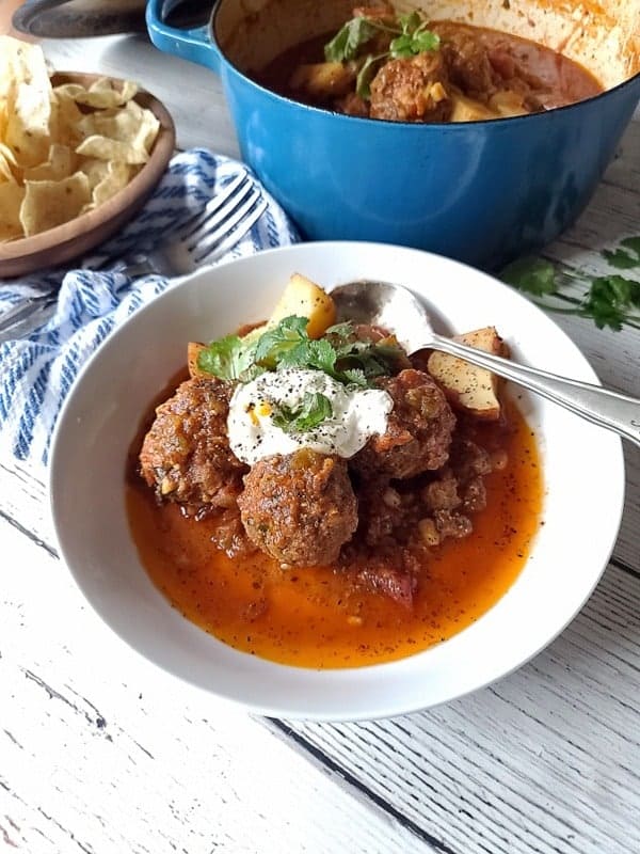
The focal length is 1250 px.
distance camera to the potato chunk at column 469, row 376:
52.9 cm
the meatball at column 193, row 446 distance from the chopped cilantro garnish at column 304, row 353:
5.7 cm
point-to-point distance the spot at pixel column 19, row 594–the potato chunk at column 469, row 376:
20.6 cm
foreground pick, the tortilla chip at column 111, row 151 vs the chopped cilantro garnish at column 304, row 353:
the chopped cilantro garnish
